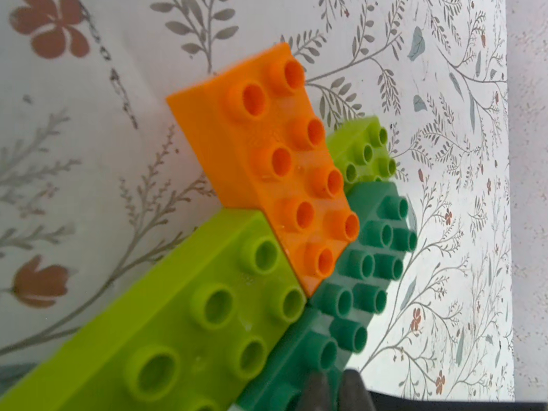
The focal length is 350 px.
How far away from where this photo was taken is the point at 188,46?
0.112 m

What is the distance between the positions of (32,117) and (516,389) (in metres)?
0.672

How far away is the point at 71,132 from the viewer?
9.4 cm

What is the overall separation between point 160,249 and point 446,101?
10.02 inches

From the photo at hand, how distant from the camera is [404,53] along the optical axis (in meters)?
0.211

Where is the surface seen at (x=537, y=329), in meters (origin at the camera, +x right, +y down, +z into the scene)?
(0.400, 0.179, 0.476)

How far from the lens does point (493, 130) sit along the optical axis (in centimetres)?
36.2

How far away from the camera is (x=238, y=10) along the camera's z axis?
0.406 ft

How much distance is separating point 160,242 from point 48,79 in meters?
0.046

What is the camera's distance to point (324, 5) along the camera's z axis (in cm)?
15.4

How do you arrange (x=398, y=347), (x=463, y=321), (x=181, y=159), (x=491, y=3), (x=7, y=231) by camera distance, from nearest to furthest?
1. (x=7, y=231)
2. (x=181, y=159)
3. (x=398, y=347)
4. (x=463, y=321)
5. (x=491, y=3)

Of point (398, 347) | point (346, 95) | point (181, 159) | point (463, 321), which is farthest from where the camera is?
point (463, 321)

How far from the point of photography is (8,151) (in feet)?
0.287

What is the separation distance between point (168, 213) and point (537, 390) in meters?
0.637

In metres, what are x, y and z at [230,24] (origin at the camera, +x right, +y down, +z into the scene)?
(-0.014, -0.058, 0.122)

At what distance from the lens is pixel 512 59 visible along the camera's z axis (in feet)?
1.490

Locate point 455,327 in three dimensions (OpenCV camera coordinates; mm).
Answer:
(159, 101, 287)

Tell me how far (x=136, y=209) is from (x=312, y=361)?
2.41 inches

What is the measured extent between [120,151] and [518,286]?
58.4 centimetres

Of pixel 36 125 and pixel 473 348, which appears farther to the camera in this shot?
pixel 473 348

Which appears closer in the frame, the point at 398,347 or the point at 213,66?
the point at 213,66

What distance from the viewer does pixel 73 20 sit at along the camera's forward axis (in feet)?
0.308

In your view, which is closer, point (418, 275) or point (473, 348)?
point (418, 275)
